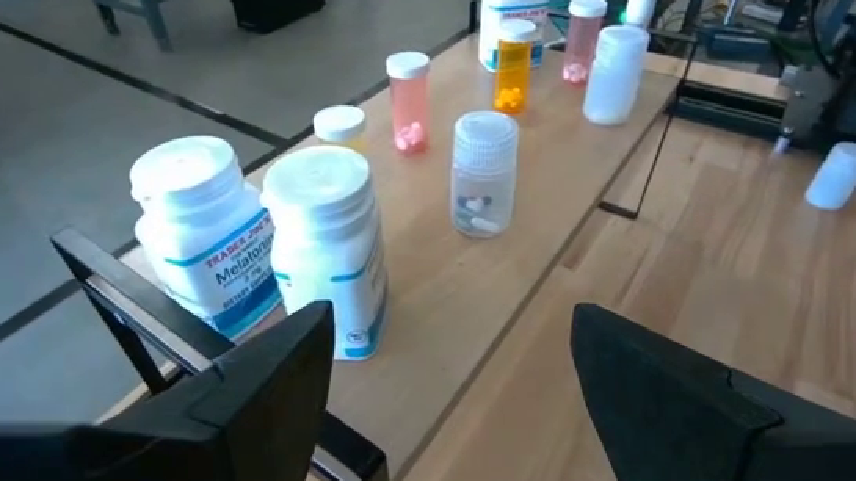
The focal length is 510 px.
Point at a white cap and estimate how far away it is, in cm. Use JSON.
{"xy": [405, 63], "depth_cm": 31.3}
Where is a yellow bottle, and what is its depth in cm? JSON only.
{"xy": [516, 32], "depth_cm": 34.8}
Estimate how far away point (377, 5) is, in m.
3.625
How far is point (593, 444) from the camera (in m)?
0.342
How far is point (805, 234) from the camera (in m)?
0.486
